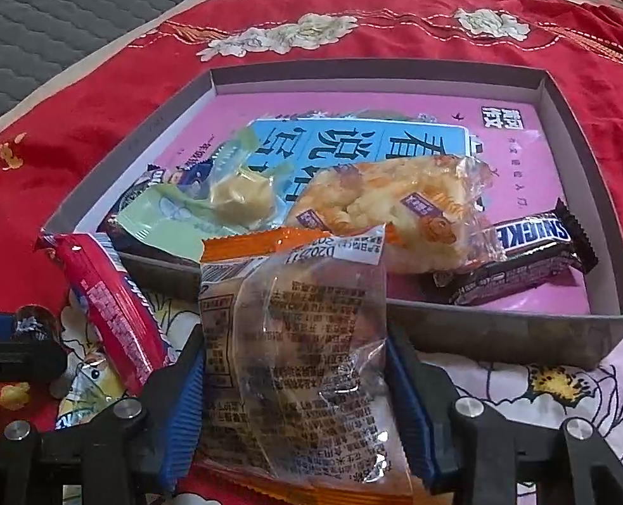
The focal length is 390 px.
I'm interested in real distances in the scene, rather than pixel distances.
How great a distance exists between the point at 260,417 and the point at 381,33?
409mm

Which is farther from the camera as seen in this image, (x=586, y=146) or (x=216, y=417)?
(x=586, y=146)

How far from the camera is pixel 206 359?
10.0 centimetres

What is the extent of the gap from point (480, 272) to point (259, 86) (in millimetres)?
268

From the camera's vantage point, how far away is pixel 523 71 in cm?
24.6

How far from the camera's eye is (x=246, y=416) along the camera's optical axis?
9.1cm

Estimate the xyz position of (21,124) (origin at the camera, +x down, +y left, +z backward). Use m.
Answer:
(-0.151, 0.353, -0.358)

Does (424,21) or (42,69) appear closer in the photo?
(424,21)

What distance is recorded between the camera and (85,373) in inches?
5.48

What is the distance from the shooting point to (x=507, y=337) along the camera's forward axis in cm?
12.7

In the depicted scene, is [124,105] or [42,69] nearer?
[124,105]

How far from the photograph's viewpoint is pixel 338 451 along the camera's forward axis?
0.086 meters

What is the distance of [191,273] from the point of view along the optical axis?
6.17 inches

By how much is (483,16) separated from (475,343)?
442 mm

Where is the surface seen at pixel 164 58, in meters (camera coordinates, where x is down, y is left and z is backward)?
(-0.263, 0.199, -0.455)

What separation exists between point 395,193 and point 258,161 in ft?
0.435

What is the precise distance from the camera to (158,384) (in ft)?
0.282

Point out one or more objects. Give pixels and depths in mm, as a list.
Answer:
- grey box (577,144): 184 mm
